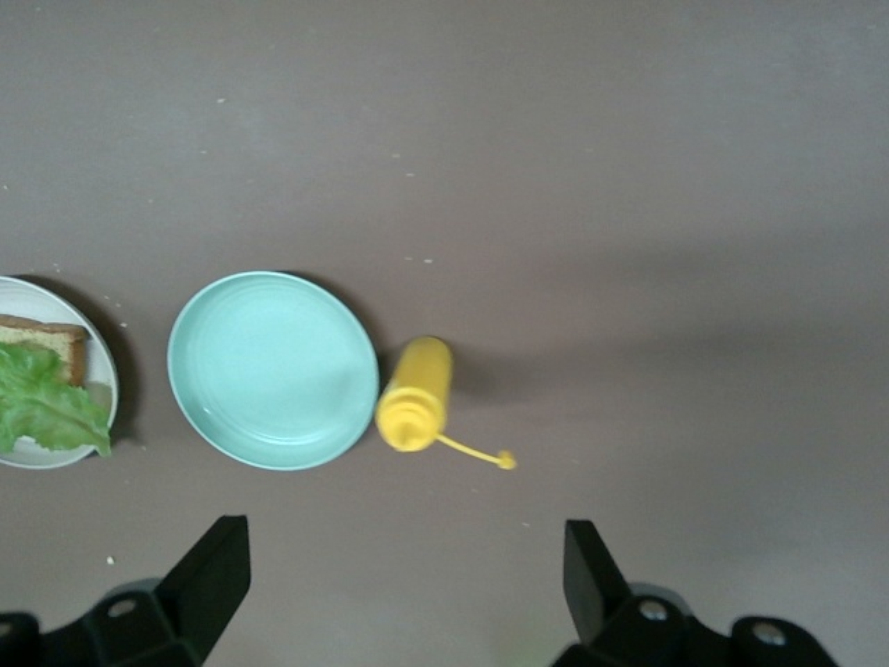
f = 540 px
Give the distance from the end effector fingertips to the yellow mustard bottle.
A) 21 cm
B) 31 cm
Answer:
A
